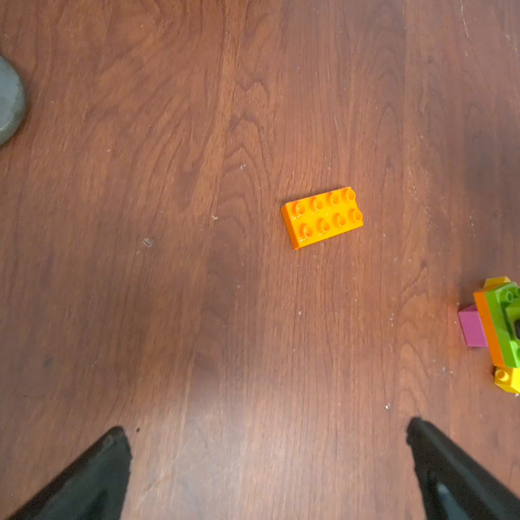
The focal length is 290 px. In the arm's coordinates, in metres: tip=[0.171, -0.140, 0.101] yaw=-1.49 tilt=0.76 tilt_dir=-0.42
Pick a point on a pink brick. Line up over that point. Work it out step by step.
Pink brick: at (468, 315)
Going straight down, the gripper lands at: (207, 380)
Gap right in the image ~ 0.244 m
Gap up in the image ~ 0.041 m
Image right, in the arm's axes = (cos(yaw), sin(yaw)) = (cos(-1.49), sin(-1.49)) = (0.081, -0.997)
Image up, in the arm's axes = (-sin(yaw), cos(yaw)) = (0.997, 0.081)
Move = gap right * image right + gap up * image up = 0.244 * (0.081, -0.997) + 0.041 * (0.997, 0.081) = (0.061, -0.240) m
Goal = tip + move = (0.171, -0.140) + (0.061, -0.240) = (0.232, -0.380) m
Distance to move = sqrt(0.061**2 + (-0.240)**2) = 0.248 m
Lined up already (within 0.02 m)? 0.248 >= 0.02, so no
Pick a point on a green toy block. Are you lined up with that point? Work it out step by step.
Green toy block: at (518, 352)
Going straight down, the gripper lands at: (207, 380)
Gap right in the image ~ 0.274 m
Gap up in the image ~ 0.009 m
Image right, in the arm's axes = (cos(yaw), sin(yaw)) = (cos(-1.49), sin(-1.49)) = (0.081, -0.997)
Image up, in the arm's axes = (-sin(yaw), cos(yaw)) = (0.997, 0.081)
Move = gap right * image right + gap up * image up = 0.274 * (0.081, -0.997) + 0.009 * (0.997, 0.081) = (0.031, -0.272) m
Goal = tip + move = (0.171, -0.140) + (0.031, -0.272) = (0.202, -0.412) m
Distance to move = sqrt(0.031**2 + (-0.272)**2) = 0.274 m
Lined up (within 0.02 m)? 0.274 >= 0.02, so no
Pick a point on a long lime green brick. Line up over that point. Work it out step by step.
Long lime green brick: at (511, 306)
Going straight down, the gripper lands at: (207, 380)
Gap right in the image ~ 0.257 m
Gap up in the image ~ 0.048 m
Image right, in the arm's axes = (cos(yaw), sin(yaw)) = (cos(-1.49), sin(-1.49)) = (0.081, -0.997)
Image up, in the arm's axes = (-sin(yaw), cos(yaw)) = (0.997, 0.081)
Move = gap right * image right + gap up * image up = 0.257 * (0.081, -0.997) + 0.048 * (0.997, 0.081) = (0.069, -0.252) m
Goal = tip + move = (0.171, -0.140) + (0.069, -0.252) = (0.240, -0.392) m
Distance to move = sqrt(0.069**2 + (-0.252)**2) = 0.261 m
Lined up already (within 0.02 m)? 0.261 >= 0.02, so no
